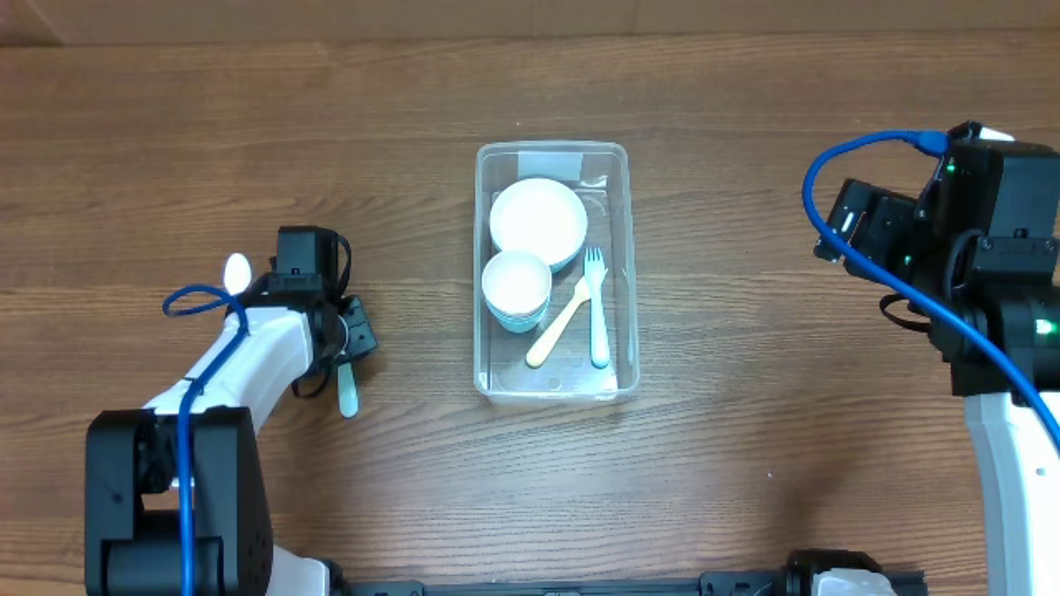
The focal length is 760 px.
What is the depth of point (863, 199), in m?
0.595
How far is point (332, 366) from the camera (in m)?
0.828
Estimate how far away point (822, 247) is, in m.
0.619
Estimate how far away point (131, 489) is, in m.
0.444
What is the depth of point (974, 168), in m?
0.461
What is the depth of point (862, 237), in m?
0.585
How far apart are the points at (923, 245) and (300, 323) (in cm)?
47.9
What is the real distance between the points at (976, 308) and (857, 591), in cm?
31.6
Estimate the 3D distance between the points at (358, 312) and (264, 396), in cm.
29.7
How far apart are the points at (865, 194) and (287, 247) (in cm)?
51.2
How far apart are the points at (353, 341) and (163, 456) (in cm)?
36.0
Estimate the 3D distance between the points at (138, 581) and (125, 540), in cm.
2.6
